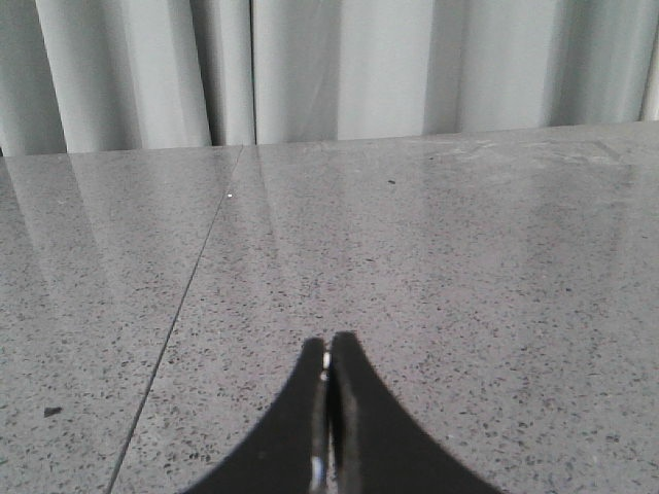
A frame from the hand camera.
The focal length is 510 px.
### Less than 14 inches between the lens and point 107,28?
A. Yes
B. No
B

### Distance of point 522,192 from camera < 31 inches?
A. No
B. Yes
B

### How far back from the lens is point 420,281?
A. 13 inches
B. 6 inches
A

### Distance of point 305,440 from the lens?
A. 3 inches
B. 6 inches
A

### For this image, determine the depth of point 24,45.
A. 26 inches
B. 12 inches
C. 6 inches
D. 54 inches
A

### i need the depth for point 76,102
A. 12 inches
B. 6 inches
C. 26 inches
C

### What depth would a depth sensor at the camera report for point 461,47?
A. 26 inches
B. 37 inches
A

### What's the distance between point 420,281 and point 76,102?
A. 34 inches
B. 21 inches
B

